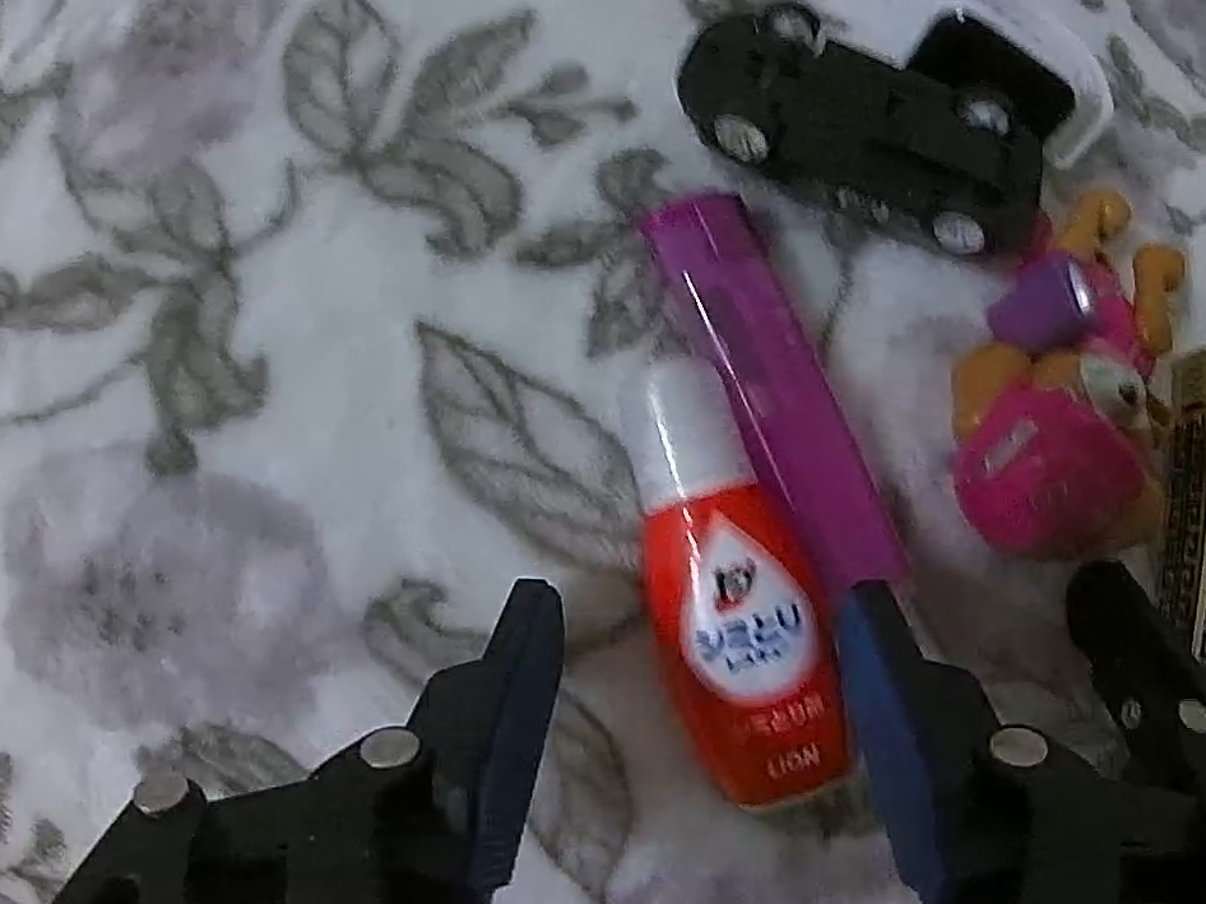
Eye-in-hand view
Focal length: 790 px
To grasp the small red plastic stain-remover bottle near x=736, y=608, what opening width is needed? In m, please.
0.026
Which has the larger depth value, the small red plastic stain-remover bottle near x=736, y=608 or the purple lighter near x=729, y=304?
purple lighter
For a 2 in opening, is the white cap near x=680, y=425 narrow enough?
Yes.
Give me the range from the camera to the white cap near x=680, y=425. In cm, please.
12.7
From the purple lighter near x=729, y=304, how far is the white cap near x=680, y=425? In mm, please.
26
